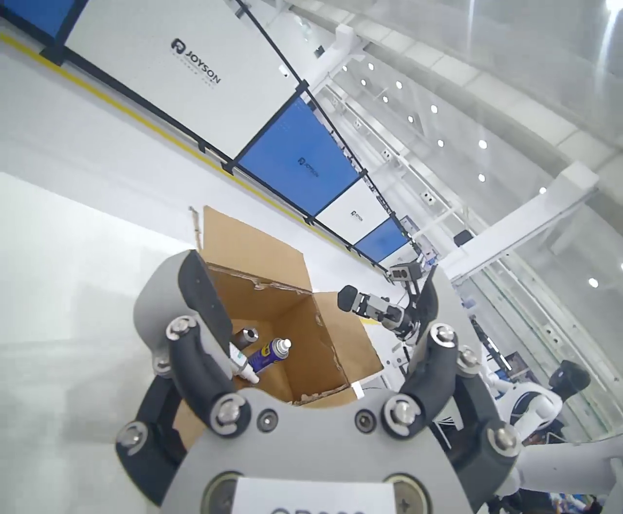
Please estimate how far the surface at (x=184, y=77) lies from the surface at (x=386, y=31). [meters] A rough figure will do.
Approx. 6.0 meters
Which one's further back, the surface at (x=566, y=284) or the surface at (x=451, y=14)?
The surface at (x=566, y=284)
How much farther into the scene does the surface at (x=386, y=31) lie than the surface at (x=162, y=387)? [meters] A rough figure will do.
Approx. 5.2 meters
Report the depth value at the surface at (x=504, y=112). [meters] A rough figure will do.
Approx. 4.2 meters
